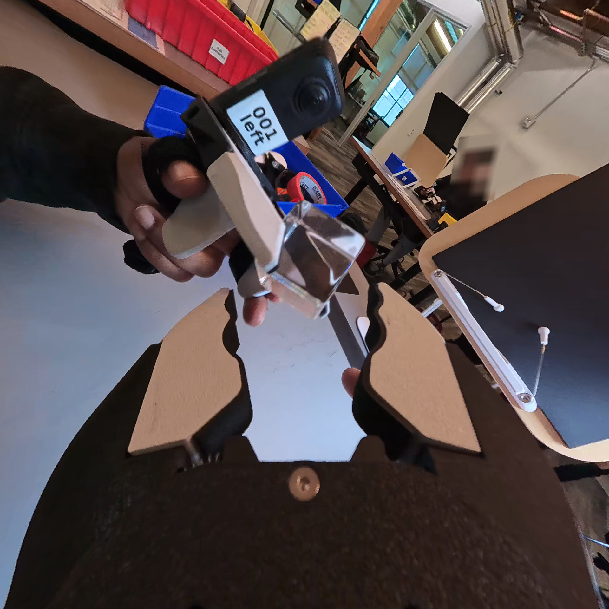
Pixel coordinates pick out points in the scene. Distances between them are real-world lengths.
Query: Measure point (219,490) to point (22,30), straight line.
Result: Around 27.9 in.
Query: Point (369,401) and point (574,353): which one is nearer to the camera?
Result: Point (369,401) is nearer the lens.
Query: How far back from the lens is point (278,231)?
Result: Its depth is about 4.1 in.
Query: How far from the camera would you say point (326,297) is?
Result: Depth: 4.5 in.
